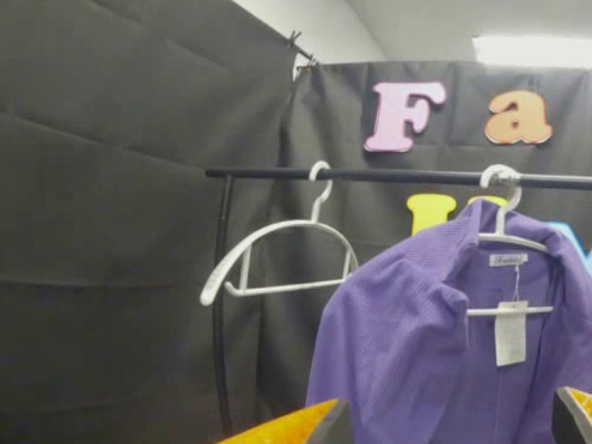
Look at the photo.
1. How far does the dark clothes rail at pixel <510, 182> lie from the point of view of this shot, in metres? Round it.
0.42 m
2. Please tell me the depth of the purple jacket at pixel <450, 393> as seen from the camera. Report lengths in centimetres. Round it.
33 cm
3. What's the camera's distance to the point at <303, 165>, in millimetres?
1443 mm
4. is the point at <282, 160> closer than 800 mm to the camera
No
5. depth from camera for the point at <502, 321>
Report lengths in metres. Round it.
0.42 m
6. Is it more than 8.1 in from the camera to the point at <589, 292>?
Yes
